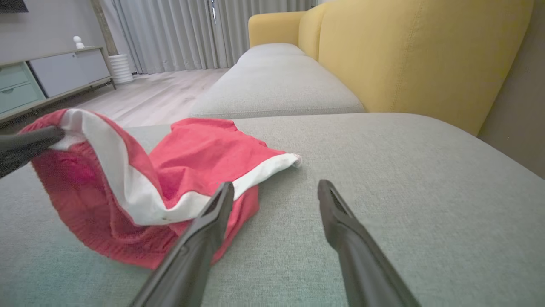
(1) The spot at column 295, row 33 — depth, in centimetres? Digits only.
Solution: 239.8
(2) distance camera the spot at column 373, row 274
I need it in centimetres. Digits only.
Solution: 5.9
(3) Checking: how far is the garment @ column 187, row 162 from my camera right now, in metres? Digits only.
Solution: 0.218
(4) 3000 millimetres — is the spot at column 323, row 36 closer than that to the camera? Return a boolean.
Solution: True
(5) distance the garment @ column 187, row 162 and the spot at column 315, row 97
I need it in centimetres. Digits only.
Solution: 50.9
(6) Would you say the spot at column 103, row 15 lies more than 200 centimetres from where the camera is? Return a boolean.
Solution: True
